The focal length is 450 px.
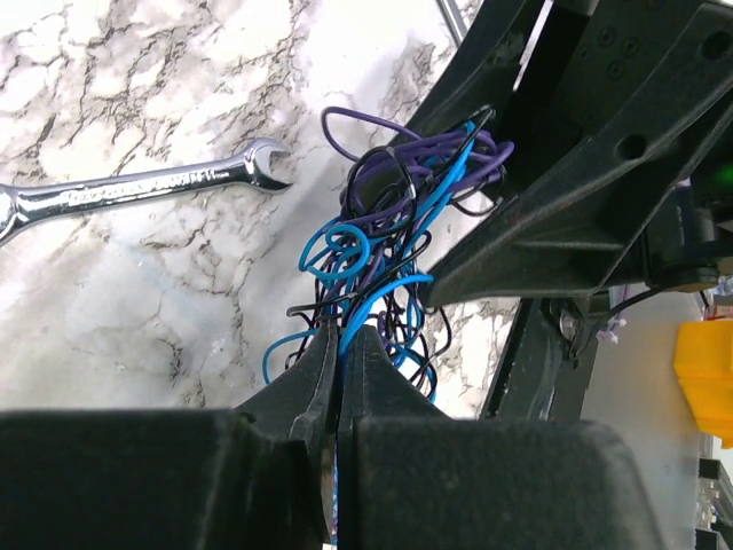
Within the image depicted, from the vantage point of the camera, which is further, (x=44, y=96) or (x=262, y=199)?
(x=262, y=199)

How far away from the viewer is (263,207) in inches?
9.20

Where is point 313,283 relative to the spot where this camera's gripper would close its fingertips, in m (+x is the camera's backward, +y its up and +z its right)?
(-0.099, 0.017, -0.025)

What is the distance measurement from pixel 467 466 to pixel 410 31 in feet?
1.234

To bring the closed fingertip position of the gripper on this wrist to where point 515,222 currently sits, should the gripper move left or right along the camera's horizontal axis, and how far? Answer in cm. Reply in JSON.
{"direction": "right", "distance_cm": 5.4}

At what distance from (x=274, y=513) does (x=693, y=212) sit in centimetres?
43.8

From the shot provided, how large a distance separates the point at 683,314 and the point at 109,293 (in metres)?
0.847

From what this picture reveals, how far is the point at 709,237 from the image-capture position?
36.4 centimetres

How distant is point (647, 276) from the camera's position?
1.358 ft

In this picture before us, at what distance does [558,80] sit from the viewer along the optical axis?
0.183 metres

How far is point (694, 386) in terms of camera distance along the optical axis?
2.164 ft

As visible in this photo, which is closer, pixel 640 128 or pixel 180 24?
pixel 640 128

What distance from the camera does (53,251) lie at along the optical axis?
16.8 centimetres

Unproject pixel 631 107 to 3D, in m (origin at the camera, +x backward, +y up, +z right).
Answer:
(-0.139, 0.054, 0.082)

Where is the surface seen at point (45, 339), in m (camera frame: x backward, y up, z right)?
(-0.163, -0.022, -0.119)

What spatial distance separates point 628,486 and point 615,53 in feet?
0.569

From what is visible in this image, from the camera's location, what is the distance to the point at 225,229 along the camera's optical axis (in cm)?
21.7

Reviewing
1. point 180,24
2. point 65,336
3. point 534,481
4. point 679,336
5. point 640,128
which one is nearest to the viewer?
point 534,481

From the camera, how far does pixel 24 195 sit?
16.2cm

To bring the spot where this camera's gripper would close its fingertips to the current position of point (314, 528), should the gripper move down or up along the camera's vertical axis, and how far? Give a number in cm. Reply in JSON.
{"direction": "down", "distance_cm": 2.0}

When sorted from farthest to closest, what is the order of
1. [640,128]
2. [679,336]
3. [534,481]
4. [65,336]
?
[679,336], [65,336], [640,128], [534,481]

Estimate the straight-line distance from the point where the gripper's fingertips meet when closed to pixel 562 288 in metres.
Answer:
0.090

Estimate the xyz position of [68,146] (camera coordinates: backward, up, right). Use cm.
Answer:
(-17.7, 5.4, -12.0)

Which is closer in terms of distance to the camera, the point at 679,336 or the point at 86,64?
the point at 86,64

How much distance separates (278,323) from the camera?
9.07 inches

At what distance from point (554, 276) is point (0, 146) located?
215 millimetres

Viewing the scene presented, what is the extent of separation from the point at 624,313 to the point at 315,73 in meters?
0.486
